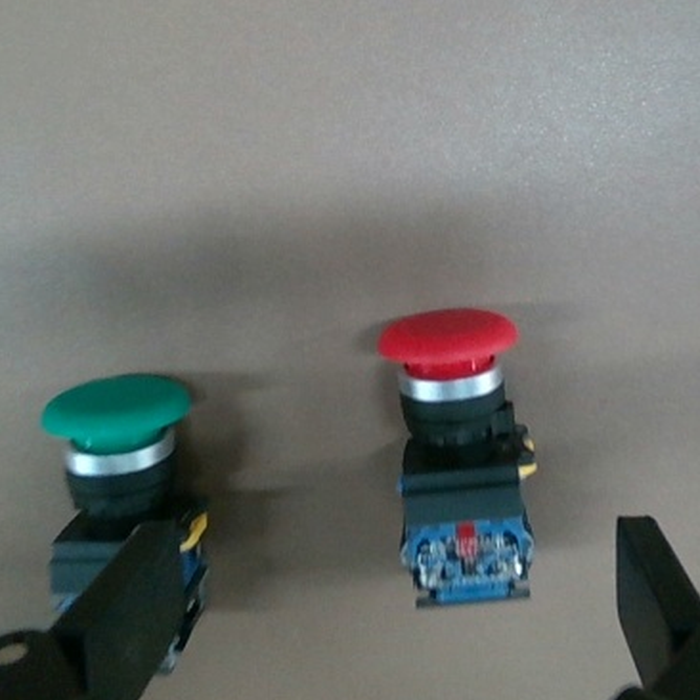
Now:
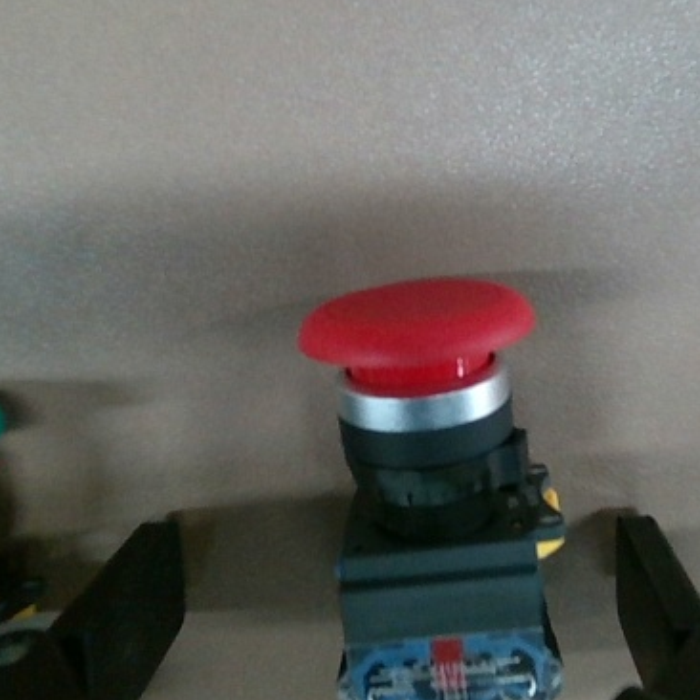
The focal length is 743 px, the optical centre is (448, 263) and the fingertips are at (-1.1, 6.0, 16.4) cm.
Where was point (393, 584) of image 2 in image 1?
[433, 491]
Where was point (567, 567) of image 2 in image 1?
[540, 491]
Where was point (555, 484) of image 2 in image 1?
[532, 437]
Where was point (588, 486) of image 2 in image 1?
[554, 442]
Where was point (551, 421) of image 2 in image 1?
[529, 398]
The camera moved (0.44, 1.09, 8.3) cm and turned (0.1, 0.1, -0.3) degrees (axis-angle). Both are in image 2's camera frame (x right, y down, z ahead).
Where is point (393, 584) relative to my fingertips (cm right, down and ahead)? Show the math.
Match in image 1: (433, 491)
Lens distortion: small
With the camera's turn undone = (433, 491) rotated by (-0.1, -0.1, 0.3) degrees = (430, 492)
Parallax in y = 492 − 584 = -92 px
Pixels from centre = 492 − 263 = 229 px
Depth = (focal length × move down − pixels from centre × move ahead) / parallax = (743 × 1.09 − 229 × 8.3) / (-92) = (809.87 − 1900.7) / (-92) = -1090.83 / (-92) = 11.9 cm
Right of the camera = (x − centre x) × depth / focal length = (393 − 448) × 11.9 / 743 = -0.9 cm
Down from the camera = (y − centre y) × depth / focal length = (584 − 263) × 11.9 / 743 = 5.1 cm
From the fingertips = (right, down, depth) − fingertips = (-0.9, 5.1, 11.9) − (-1.1, 6.0, 16.4) = (0.2, -0.9, -4.5) cm
Would closing now pinch that exact spot? maybe
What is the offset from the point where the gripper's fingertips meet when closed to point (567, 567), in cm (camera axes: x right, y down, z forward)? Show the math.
Match in image 1: (540, 491)
Lens distortion: small
With the camera's turn undone = (540, 491) rotated by (-0.1, -0.1, 0.3) degrees = (538, 493)
Parallax in y = 493 − 567 = -74 px
Pixels from centre = 493 − 263 = 230 px
Depth = (focal length × move down − pixels from centre × move ahead) / parallax = (743 × 1.09 − 230 × 8.3) / (-74) = (809.87 − 1909) / (-74) = -1099.13 / (-74) = 14.9 cm
Right of the camera = (x − centre x) × depth / focal length = (567 − 448) × 14.9 / 743 = 2.4 cm
Down from the camera = (y − centre y) × depth / focal length = (567 − 263) × 14.9 / 743 = 6.1 cm
From the fingertips = (right, down, depth) − fingertips = (2.4, 6.1, 14.9) − (-1.1, 6.0, 16.4) = (3.5, 0.1, -1.5) cm
Would closing now pinch that exact spot? maybe
